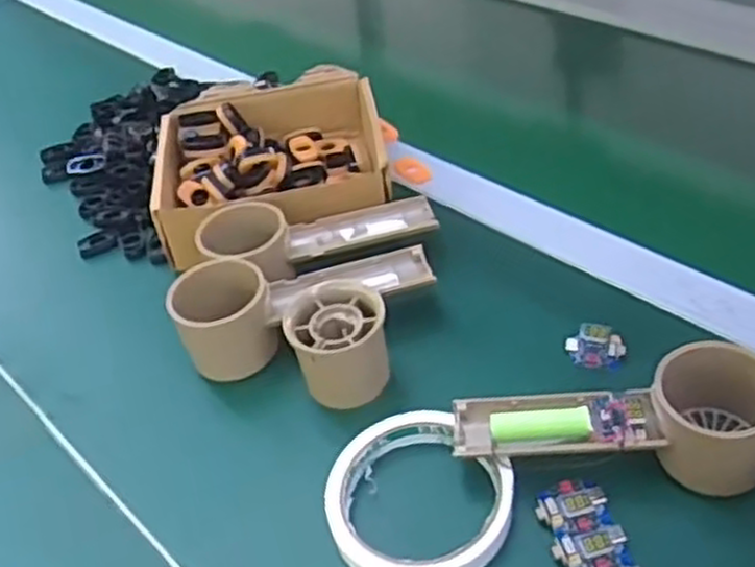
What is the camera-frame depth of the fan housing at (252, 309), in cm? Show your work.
Edge pixels: (191, 361), (423, 246)
Actual size parallel to the image plane: about 16.2 cm
Apparent size = sqrt((423 - 191)^2 + (361 - 246)^2) = 259 px
Focal length: about 800 px
Depth = focal length * actual size / apparent size = 800 * 16.2 / 259 = 50.0 cm
